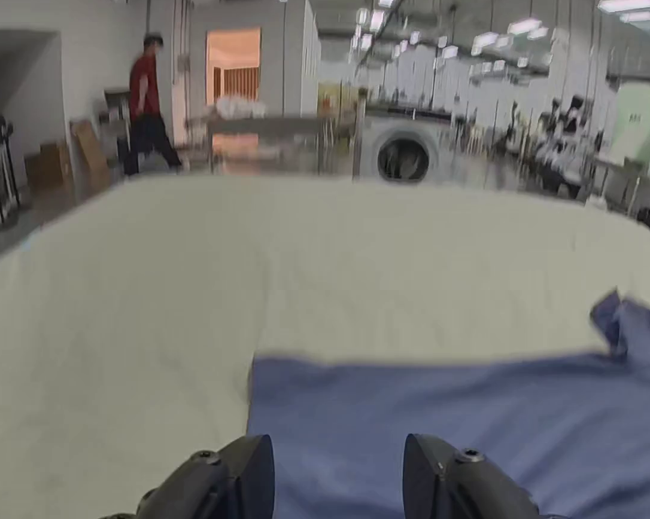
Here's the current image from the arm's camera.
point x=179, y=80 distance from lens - 5.71 metres.
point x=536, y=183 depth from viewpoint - 4.77 metres.
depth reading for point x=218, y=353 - 0.33 metres.
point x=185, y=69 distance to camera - 5.83 metres.
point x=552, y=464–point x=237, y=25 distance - 7.58 metres.
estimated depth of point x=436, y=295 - 0.45 metres.
